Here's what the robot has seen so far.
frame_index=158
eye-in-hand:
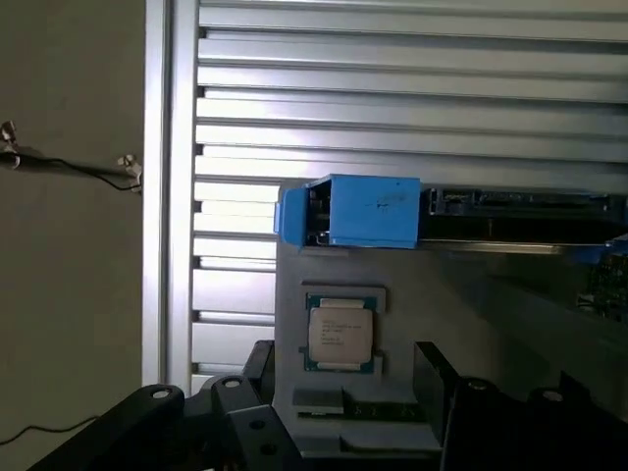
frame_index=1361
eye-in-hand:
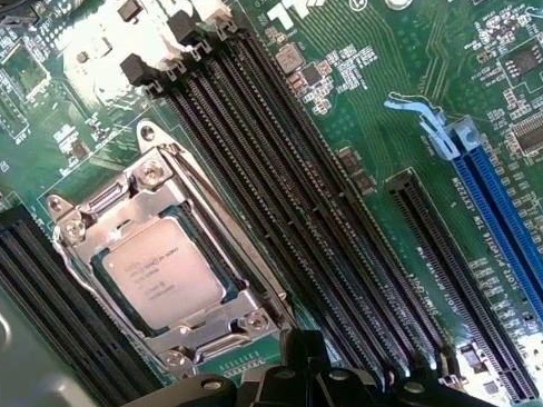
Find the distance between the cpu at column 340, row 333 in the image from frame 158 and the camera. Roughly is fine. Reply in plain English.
The cpu at column 340, row 333 in the image from frame 158 lies at roughly 25 cm from the camera.

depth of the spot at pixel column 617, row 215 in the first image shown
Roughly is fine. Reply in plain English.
The spot at pixel column 617, row 215 in the first image shown has a depth from the camera of 11 cm.

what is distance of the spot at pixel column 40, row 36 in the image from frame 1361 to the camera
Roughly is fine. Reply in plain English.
Measured from the camera, the spot at pixel column 40, row 36 in the image from frame 1361 is 16 cm away.

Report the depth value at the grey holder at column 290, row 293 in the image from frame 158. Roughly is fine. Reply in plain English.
Relative to the camera, the grey holder at column 290, row 293 in the image from frame 158 sits at a depth of 26 cm.

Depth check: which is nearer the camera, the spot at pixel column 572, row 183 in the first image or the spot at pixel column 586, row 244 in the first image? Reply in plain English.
Of the spot at pixel column 572, row 183 in the first image and the spot at pixel column 586, row 244 in the first image, the one in front from the camera's view is the spot at pixel column 586, row 244 in the first image.

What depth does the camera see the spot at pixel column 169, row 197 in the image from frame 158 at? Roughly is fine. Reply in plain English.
The photo places the spot at pixel column 169, row 197 in the image from frame 158 at a depth of 27 cm.

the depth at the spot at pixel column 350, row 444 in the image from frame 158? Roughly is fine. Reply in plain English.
From where the picture was taken, the spot at pixel column 350, row 444 in the image from frame 158 is about 27 cm away.

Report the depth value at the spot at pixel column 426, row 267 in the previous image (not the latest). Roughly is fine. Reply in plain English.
The spot at pixel column 426, row 267 in the previous image (not the latest) sits 26 cm from the camera.

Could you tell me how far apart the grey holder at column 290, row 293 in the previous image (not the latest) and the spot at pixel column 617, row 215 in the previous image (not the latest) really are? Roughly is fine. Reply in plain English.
The Euclidean distance from the grey holder at column 290, row 293 in the previous image (not the latest) to the spot at pixel column 617, row 215 in the previous image (not the latest) measures 19 cm.

